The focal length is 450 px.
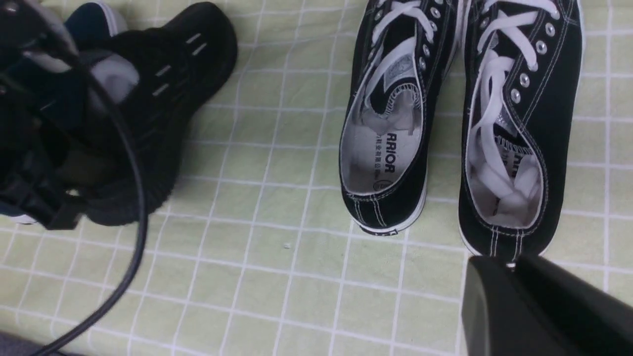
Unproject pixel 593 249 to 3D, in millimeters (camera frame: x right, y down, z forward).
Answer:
(196, 47, 330)

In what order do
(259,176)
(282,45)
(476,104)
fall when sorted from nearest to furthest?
1. (476,104)
2. (259,176)
3. (282,45)

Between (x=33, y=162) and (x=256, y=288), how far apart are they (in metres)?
0.20

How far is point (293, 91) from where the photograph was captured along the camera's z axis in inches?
17.96

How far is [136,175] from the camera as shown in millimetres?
350

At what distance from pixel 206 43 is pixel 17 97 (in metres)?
0.21

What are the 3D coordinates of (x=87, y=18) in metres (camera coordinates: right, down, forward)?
(-0.271, -0.192, 0.513)

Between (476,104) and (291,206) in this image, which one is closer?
(476,104)

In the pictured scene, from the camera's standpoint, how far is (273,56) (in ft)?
1.57

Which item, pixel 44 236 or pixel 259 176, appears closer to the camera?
pixel 259 176

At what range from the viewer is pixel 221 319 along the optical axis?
0.40 metres

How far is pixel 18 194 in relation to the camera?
0.846ft

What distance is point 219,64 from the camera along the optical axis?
45.8 centimetres

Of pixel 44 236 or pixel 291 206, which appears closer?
pixel 291 206

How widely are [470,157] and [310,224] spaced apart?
0.486ft

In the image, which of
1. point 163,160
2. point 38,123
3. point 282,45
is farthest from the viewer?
point 282,45

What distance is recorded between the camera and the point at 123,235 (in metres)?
0.46

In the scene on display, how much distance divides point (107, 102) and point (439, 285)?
11.37 inches

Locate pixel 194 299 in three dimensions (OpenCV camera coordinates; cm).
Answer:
(-12.1, 10.4, 41.3)

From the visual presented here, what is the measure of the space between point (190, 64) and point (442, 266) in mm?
294

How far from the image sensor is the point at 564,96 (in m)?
0.34

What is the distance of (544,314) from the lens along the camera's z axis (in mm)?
85

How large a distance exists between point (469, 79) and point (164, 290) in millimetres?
328
